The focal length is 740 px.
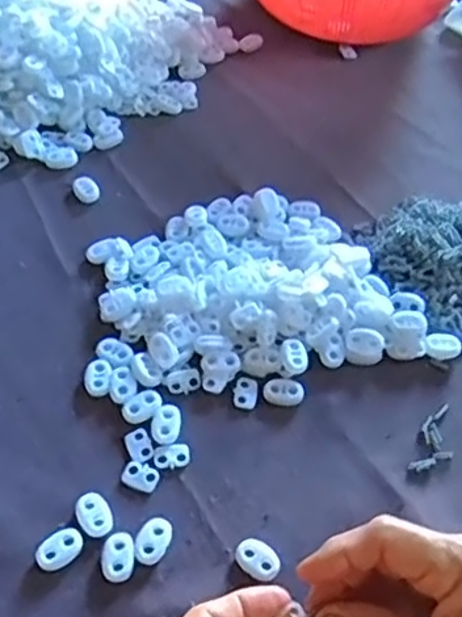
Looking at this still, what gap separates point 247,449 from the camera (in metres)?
0.404

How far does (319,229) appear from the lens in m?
0.496

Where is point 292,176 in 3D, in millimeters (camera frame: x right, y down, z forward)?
(45, -97, 538)

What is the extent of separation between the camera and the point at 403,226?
485 millimetres

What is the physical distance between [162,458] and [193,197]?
20.4 cm

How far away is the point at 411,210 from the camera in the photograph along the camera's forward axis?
0.502 m

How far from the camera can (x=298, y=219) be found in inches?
19.67

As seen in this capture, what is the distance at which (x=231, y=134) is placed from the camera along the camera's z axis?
57.4 cm

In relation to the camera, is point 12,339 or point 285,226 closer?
point 12,339

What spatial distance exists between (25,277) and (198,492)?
0.184m

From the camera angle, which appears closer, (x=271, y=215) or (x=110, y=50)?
(x=271, y=215)

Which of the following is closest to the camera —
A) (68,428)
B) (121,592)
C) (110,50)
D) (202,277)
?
(121,592)

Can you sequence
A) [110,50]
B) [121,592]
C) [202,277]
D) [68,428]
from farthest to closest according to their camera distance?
[110,50] > [202,277] > [68,428] > [121,592]

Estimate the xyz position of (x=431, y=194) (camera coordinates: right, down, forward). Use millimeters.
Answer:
(146, -83, 534)

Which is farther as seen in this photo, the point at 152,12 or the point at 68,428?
the point at 152,12

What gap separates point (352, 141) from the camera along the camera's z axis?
1.860ft

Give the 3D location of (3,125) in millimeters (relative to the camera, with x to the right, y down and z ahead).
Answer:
(-167, -135, 547)

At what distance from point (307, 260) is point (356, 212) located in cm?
7.6

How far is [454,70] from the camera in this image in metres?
0.640

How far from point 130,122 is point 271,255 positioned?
17.6 cm

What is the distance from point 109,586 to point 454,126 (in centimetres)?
43.0

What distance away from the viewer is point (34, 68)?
0.554m

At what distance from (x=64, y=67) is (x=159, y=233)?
169 mm
